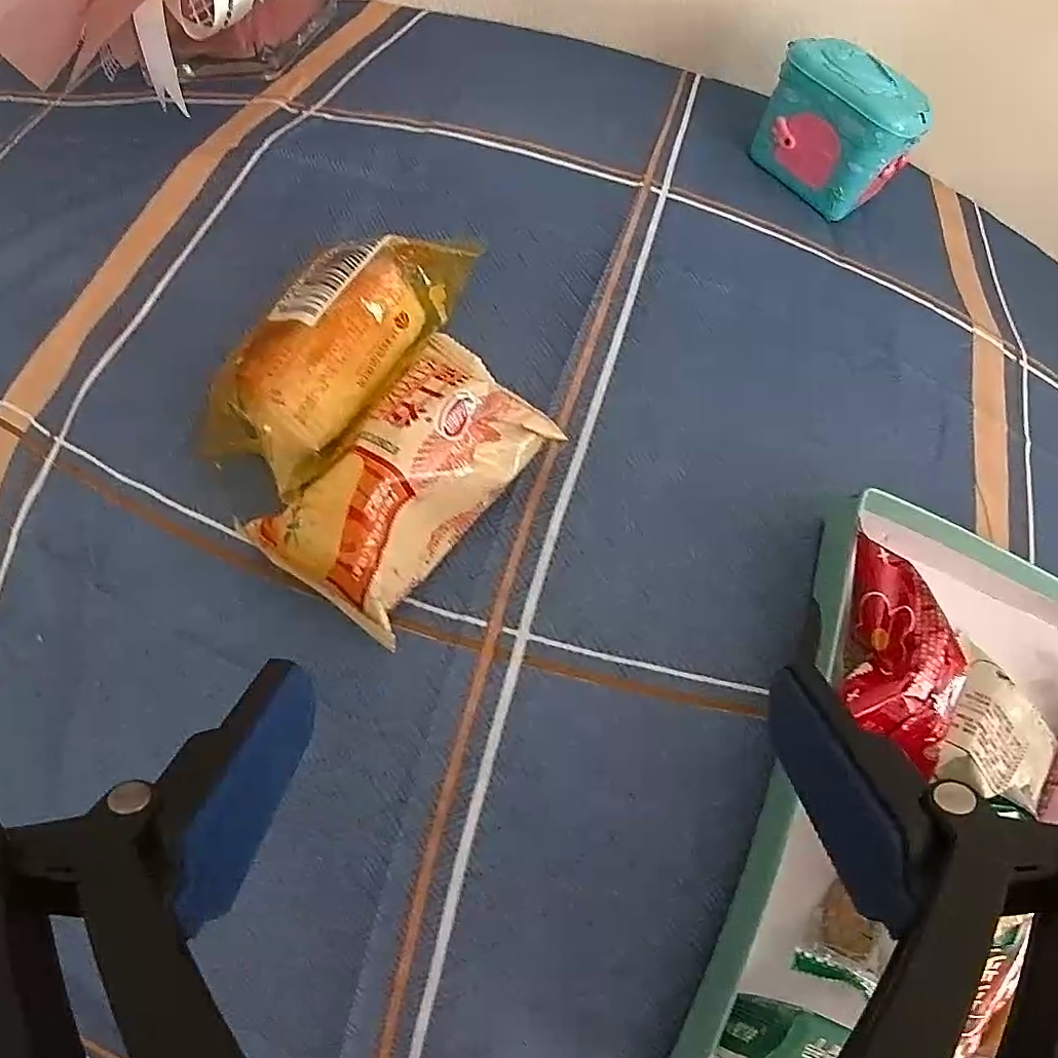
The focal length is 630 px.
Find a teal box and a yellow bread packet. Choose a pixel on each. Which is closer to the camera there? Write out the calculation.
Teal box: pixel (844, 122), depth ~ 25.5 cm
Yellow bread packet: pixel (445, 443), depth ~ 18.6 cm
Comparison: 18.6 < 25.5
Closer to the camera: yellow bread packet
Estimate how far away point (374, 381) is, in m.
0.196
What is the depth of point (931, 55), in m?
0.281
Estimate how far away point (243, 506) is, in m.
0.203
